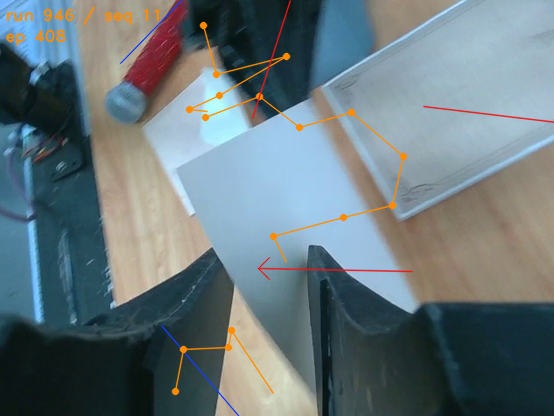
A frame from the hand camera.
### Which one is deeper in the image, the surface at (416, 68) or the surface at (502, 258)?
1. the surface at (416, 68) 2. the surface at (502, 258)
1

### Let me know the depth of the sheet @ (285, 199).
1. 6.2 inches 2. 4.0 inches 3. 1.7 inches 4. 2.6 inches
1

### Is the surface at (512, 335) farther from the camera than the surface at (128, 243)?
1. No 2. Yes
1

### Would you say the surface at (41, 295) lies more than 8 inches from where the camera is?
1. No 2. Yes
2

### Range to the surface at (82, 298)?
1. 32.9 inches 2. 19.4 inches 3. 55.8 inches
2

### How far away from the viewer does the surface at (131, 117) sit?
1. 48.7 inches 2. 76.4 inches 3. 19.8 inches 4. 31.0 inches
3

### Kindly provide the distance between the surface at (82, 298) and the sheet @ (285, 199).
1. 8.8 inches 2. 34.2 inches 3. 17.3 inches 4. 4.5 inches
3

